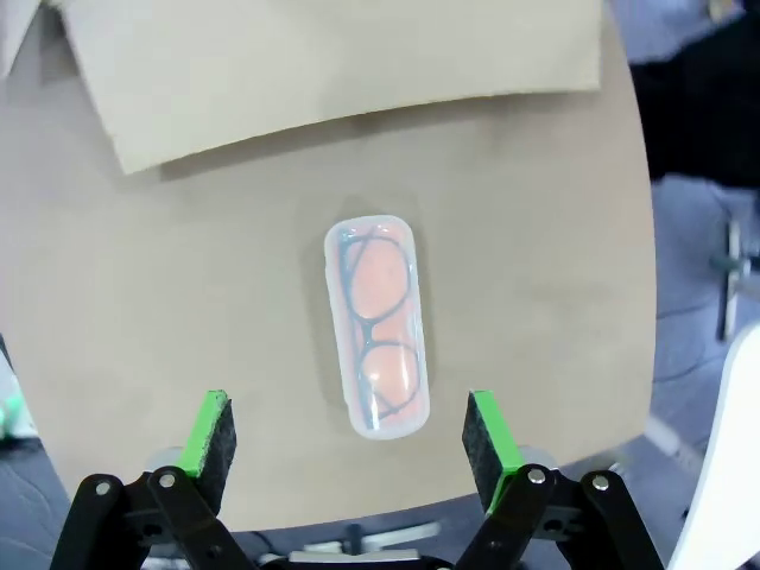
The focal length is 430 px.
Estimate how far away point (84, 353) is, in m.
0.30
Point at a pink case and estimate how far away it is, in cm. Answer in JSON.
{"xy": [379, 327], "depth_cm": 30.9}
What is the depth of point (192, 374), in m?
0.31
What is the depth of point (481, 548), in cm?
7.3
